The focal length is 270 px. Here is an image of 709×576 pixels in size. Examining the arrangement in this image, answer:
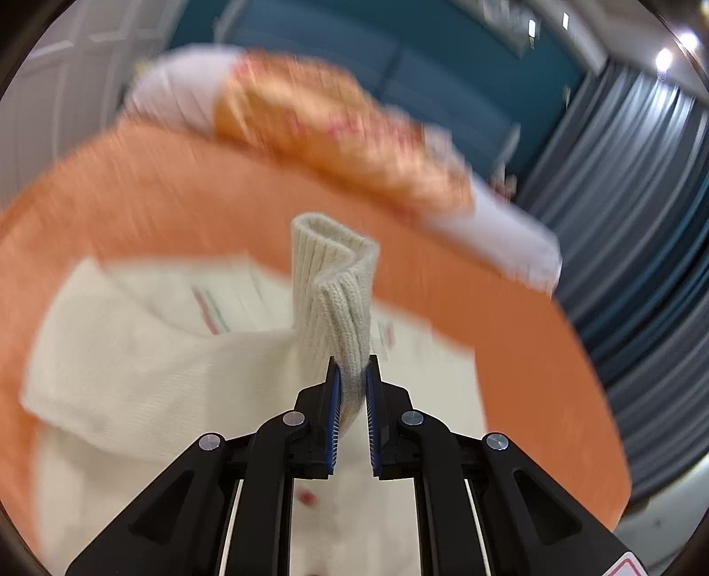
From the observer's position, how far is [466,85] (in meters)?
1.145

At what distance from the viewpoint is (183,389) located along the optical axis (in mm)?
198

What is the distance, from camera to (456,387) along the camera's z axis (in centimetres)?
34.9

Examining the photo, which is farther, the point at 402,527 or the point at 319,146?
the point at 319,146

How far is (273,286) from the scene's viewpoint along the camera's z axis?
330mm

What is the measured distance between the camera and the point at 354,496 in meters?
0.202

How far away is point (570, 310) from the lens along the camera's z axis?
1.201m

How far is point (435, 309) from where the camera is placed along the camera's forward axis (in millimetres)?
471

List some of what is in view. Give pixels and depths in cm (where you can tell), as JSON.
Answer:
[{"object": "orange bed", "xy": [510, 355], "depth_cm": 50.3}, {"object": "cardigan", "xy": [146, 377], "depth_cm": 18.4}, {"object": "ribbed sleeve cuff", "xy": [333, 283]}]

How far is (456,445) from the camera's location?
6.3 cm

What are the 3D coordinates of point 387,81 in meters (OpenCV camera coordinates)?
(0.161, -1.119, 1.089)

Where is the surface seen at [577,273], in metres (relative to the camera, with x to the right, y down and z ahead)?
(1.268, -0.144, 1.194)

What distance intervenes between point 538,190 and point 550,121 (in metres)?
0.578

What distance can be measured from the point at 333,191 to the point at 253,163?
19.9cm

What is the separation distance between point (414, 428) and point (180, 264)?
1.043ft

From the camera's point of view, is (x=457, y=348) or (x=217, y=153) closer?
(x=457, y=348)

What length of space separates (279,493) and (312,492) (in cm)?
18.9
